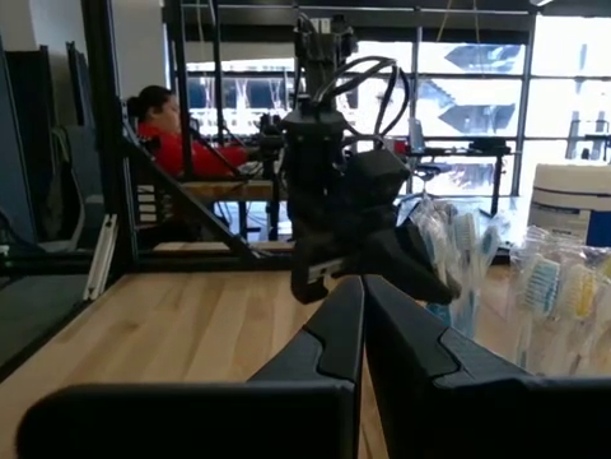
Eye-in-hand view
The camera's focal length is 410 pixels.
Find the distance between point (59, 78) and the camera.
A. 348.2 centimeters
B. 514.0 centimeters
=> A
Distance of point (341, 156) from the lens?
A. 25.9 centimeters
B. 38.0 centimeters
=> B
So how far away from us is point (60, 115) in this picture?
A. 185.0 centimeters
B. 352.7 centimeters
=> B
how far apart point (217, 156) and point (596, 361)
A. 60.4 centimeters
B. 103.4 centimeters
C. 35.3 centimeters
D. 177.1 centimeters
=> D
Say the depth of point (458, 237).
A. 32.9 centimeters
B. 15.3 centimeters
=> A
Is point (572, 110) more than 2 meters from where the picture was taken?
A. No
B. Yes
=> B
